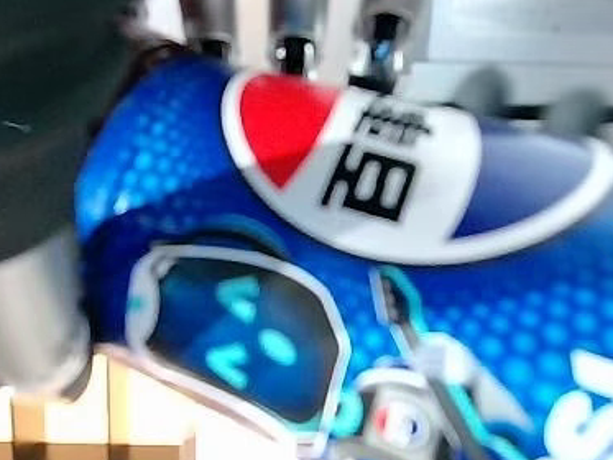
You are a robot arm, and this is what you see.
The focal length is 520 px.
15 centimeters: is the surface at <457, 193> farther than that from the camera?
no
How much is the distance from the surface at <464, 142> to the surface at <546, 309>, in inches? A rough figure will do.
1 inch
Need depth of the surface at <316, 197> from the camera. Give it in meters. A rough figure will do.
0.09 meters
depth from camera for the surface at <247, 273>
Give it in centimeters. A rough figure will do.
9 centimeters
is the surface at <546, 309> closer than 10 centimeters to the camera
yes
